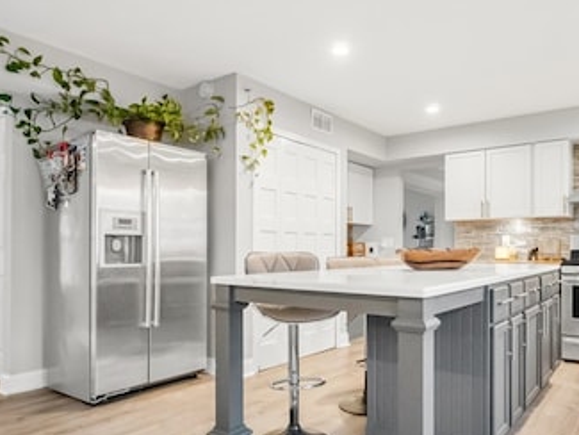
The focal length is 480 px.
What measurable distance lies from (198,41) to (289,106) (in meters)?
1.28

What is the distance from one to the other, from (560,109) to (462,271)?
341 centimetres

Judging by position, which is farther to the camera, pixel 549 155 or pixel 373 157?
pixel 373 157

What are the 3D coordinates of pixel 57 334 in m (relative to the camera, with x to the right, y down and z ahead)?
(-1.69, 0.88, 3.64)

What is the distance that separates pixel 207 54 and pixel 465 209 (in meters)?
3.28

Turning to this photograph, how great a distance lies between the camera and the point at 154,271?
11.9 feet

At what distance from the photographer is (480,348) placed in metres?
2.09

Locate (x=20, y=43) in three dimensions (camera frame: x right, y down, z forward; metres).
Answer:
(-1.79, -1.15, 3.51)

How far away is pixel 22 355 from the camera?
144 inches

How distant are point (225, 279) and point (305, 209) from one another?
2.73m

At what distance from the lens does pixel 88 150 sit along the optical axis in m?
3.45

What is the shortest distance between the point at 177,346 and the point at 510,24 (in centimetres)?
329

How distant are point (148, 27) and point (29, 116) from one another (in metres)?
1.22

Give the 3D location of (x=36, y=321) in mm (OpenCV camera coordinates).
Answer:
(-1907, 809, 3773)

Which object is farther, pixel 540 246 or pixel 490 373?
pixel 540 246

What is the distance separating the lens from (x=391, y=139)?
6202 millimetres

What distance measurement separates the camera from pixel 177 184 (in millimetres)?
3839

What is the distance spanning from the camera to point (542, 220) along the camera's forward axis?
16.9ft

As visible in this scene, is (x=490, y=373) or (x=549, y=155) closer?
(x=490, y=373)

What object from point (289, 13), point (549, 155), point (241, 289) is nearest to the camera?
point (241, 289)

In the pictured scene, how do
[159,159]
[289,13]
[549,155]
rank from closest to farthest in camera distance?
[289,13]
[159,159]
[549,155]

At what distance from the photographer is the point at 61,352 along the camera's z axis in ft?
11.7

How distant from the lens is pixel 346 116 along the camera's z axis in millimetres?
5335
